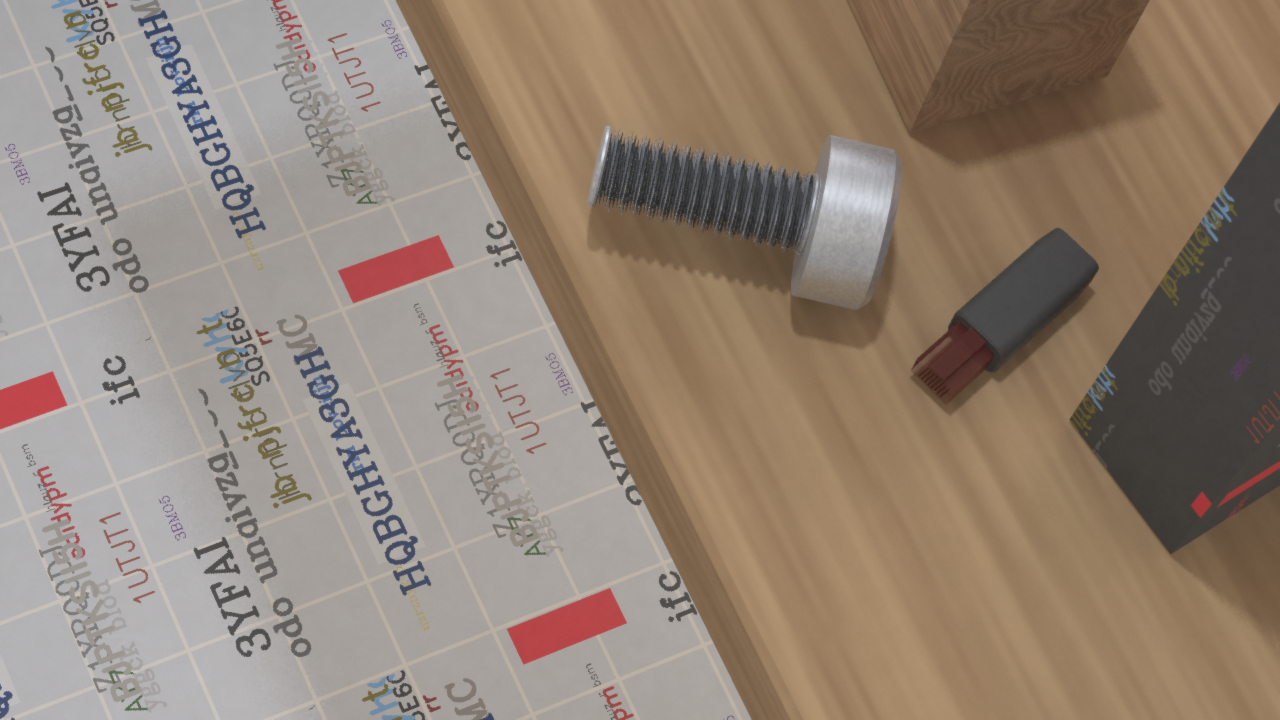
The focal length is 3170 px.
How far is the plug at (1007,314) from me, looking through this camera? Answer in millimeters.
736 mm.
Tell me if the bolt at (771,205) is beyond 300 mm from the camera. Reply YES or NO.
YES.
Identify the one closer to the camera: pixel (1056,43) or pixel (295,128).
Pixel (1056,43).
